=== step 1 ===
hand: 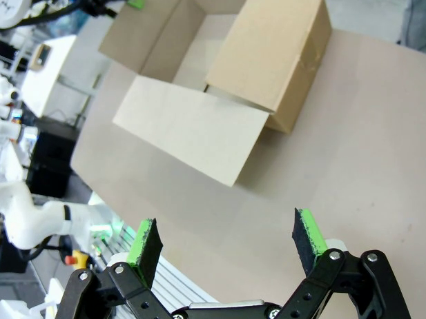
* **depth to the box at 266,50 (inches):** 14.5
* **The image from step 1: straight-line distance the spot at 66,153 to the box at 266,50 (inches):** 76.0
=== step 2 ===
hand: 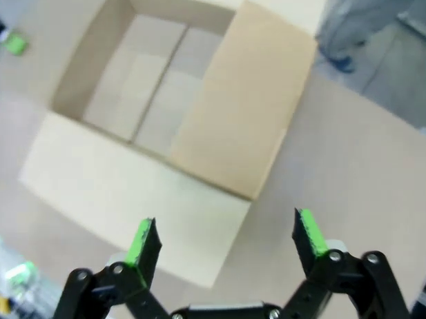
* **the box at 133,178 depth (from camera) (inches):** 12.7
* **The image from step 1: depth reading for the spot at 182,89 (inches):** 17.9
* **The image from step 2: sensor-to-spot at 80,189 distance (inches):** 12.7
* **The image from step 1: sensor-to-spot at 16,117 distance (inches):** 72.0
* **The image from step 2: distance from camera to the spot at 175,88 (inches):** 17.2
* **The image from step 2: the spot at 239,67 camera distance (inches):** 12.0
